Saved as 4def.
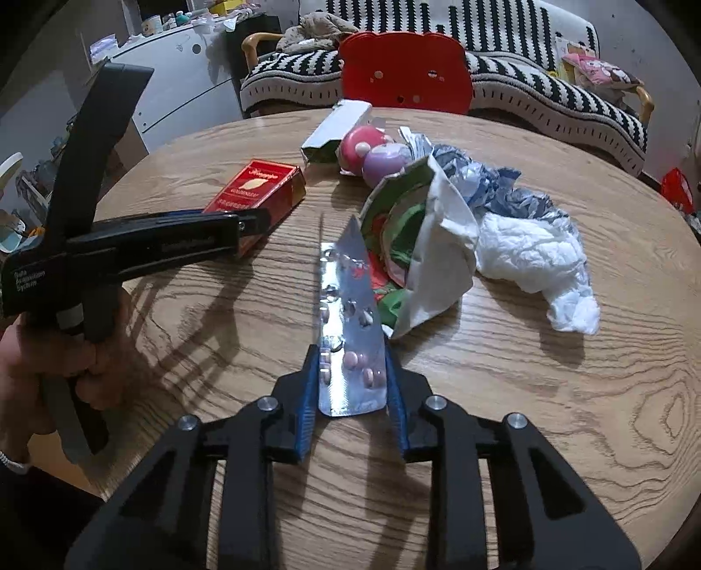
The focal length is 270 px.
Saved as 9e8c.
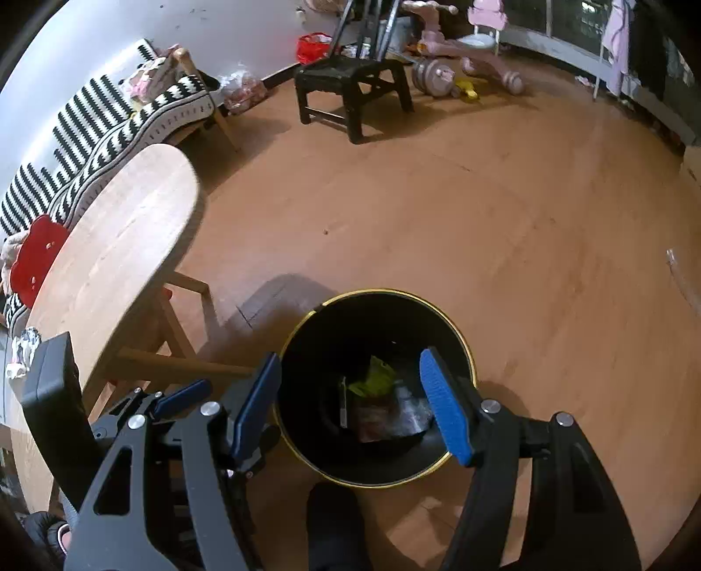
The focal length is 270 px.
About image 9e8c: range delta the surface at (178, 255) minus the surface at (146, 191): -7.4 cm
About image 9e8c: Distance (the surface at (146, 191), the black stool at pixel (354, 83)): 80.1 cm
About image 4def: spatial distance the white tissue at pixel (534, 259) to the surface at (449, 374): 7.9 cm
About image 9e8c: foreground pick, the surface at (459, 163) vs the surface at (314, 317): The surface at (314, 317)
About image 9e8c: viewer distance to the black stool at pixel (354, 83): 74.1 cm
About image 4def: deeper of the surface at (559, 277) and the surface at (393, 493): The surface at (559, 277)
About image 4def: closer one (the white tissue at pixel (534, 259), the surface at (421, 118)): The white tissue at pixel (534, 259)
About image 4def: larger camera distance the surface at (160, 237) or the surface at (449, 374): The surface at (449, 374)
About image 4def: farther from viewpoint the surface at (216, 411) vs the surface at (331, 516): The surface at (216, 411)
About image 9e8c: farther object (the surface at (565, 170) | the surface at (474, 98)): The surface at (474, 98)
